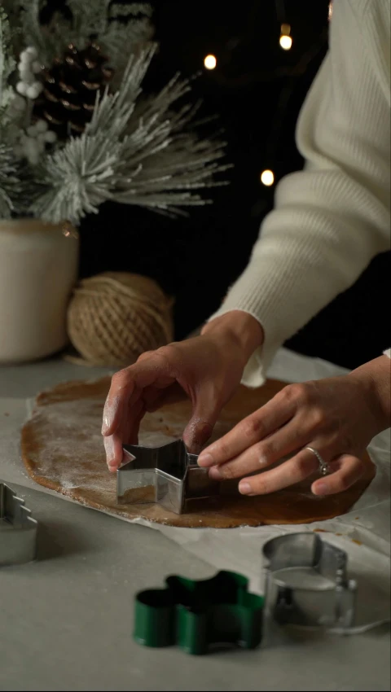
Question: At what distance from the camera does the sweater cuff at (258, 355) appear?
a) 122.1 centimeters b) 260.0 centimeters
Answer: a)

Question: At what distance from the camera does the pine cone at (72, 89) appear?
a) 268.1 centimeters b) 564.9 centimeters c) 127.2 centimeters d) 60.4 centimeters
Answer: c)

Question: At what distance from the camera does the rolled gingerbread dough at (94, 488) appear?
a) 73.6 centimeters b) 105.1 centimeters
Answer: b)

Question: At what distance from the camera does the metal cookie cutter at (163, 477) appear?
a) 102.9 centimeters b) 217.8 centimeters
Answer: a)

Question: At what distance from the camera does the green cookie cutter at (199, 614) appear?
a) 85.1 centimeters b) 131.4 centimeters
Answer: a)

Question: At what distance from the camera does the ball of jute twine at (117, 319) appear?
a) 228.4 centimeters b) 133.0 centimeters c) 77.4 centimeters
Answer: b)

